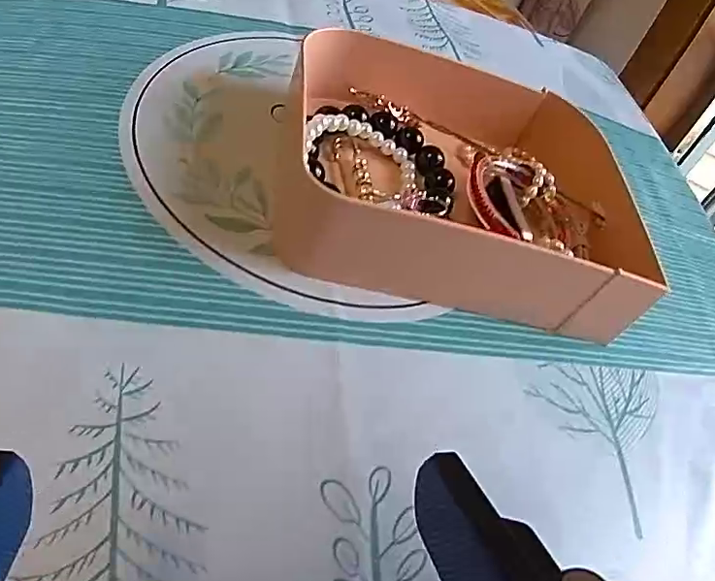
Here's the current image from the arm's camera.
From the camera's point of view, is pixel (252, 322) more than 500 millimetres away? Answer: No.
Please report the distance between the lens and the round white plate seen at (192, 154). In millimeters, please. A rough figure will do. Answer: About 258 millimetres.
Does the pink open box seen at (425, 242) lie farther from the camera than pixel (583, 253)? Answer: No.
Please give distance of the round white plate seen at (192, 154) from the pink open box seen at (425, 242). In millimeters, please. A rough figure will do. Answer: About 113 millimetres, straight-line.
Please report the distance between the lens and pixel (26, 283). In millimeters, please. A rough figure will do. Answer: It's roughly 191 millimetres from the lens.
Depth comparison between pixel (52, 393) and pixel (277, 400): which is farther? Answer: The more distant is pixel (277, 400).
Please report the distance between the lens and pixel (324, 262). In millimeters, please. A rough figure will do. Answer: It's roughly 233 millimetres from the lens.
